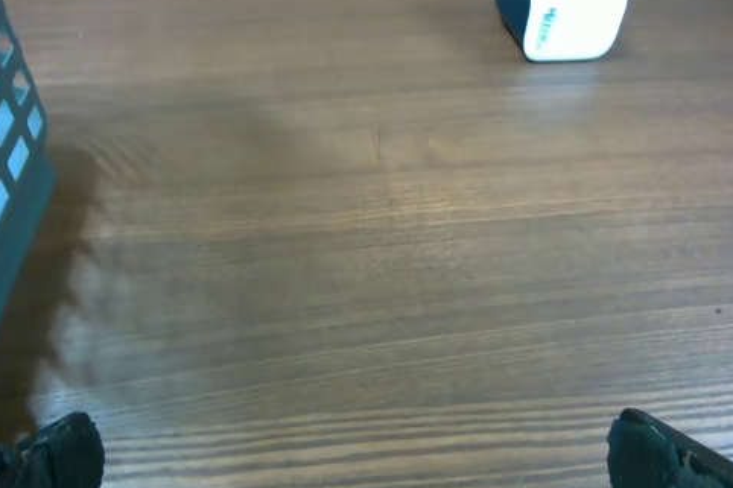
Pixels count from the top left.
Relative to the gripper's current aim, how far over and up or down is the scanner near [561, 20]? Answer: 176 mm right / 75 mm up
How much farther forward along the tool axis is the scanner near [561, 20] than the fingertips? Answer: about 401 mm
